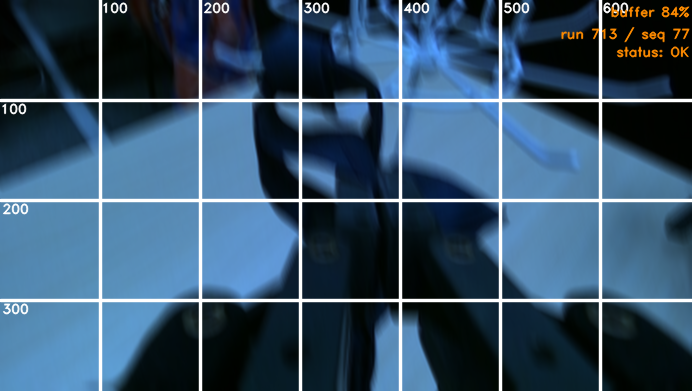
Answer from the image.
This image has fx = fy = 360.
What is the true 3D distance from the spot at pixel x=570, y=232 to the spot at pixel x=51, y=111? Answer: 1841 millimeters
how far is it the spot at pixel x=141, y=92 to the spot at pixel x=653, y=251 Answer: 1783 millimeters
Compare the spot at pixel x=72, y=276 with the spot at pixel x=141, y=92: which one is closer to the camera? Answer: the spot at pixel x=72, y=276
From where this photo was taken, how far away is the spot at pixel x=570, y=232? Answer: 380 millimeters
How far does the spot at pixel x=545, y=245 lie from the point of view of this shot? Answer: 365 millimeters
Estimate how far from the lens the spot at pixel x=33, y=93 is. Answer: 1511 millimeters
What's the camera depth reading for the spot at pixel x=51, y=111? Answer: 1443 millimeters
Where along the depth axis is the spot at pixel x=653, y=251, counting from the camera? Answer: 372 millimeters
